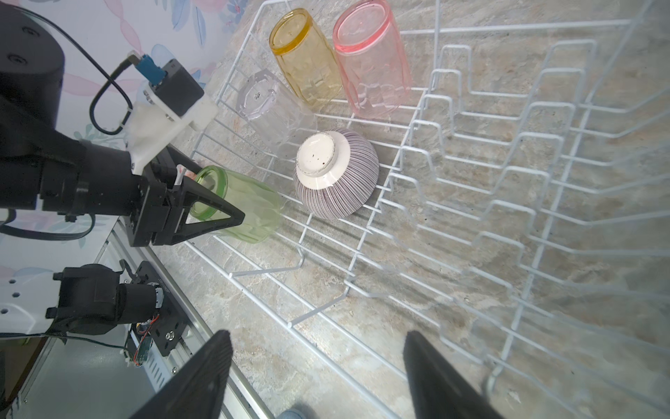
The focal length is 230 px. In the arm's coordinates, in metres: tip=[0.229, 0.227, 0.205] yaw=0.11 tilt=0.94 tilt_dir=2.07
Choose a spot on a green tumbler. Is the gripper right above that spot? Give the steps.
Green tumbler: at (240, 189)
Spot straight below the gripper: (396, 320)
Error right in the picture ≈ -0.152 m
Error up in the picture ≈ 0.139 m
Picture right, in the arm's axes = (cos(yaw), sin(yaw)) = (cos(0.11), sin(0.11)) = (0.994, 0.110)
Picture up, in the arm's axes = (-sin(yaw), cos(yaw)) = (-0.110, 0.994)
Move = error right × picture right + error up × picture up = -0.152 × (0.994, 0.110) + 0.139 × (-0.110, 0.994) = (-0.166, 0.121) m
Target = tip + move = (0.229, 0.227) + (-0.166, 0.121) = (0.063, 0.348) m
Distance to move = √((-0.166)² + 0.121²) = 0.205 m
Lined up (within 0.02 m)? 0.205 ≥ 0.02, so no
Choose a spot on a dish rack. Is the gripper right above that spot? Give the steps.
Dish rack: at (503, 243)
Spot straight below the gripper: (396, 320)
Error right in the picture ≈ 0.112 m
Error up in the picture ≈ 0.065 m
Picture right, in the arm's axes = (cos(yaw), sin(yaw)) = (cos(0.11), sin(0.11)) = (0.994, 0.110)
Picture up, in the arm's axes = (-sin(yaw), cos(yaw)) = (-0.110, 0.994)
Move = error right × picture right + error up × picture up = 0.112 × (0.994, 0.110) + 0.065 × (-0.110, 0.994) = (0.104, 0.077) m
Target = tip + move = (0.229, 0.227) + (0.104, 0.077) = (0.333, 0.304) m
Distance to move = √(0.104² + 0.077²) = 0.129 m
Lined up (within 0.02 m)? 0.129 ≥ 0.02, so no
